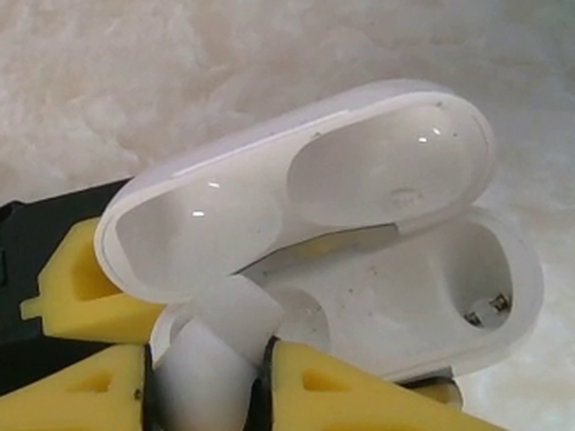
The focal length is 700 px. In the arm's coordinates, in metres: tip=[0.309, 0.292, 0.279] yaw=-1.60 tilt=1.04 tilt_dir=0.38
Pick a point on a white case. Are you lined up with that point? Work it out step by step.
White case: pixel (402, 281)
Where the gripper would land, going straight down: (210, 383)
Offset right in the picture ≈ 0.022 m
Offset up in the picture ≈ 0.015 m
Picture right, in the arm's axes = (cos(yaw), sin(yaw)) = (cos(-1.60), sin(-1.60)) = (-0.029, -1.000)
Picture up, in the arm's axes = (-sin(yaw), cos(yaw)) = (1.000, -0.029)
Move = offset right × picture right + offset up × picture up = 0.022 × (-0.029, -1.000) + 0.015 × (1.000, -0.029) = (0.014, -0.022) m
New position = tip + move = (0.309, 0.292) + (0.014, -0.022) = (0.323, 0.270) m
Length of the move = √(0.014² + (-0.022)²) = 0.026 m
Lined up (within 0.02 m)? 0.026 ≥ 0.02, so no
